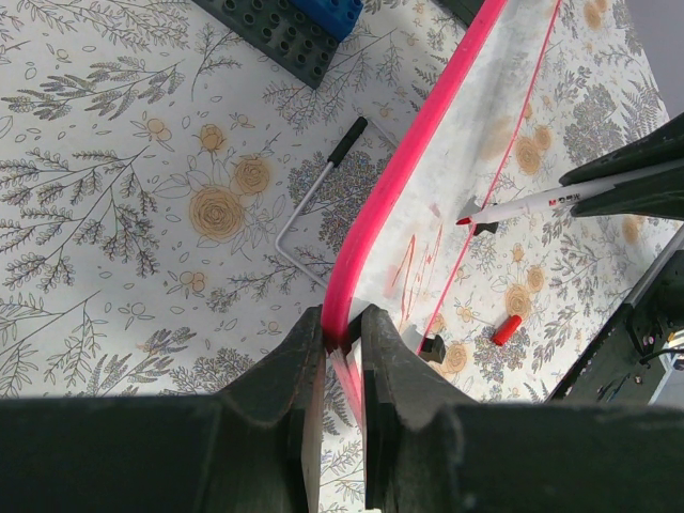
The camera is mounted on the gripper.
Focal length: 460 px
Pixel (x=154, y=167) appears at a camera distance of 32 cm.
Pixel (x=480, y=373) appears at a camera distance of 45 cm.
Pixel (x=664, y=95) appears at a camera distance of 74 cm.
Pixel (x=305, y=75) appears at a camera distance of 38 cm.
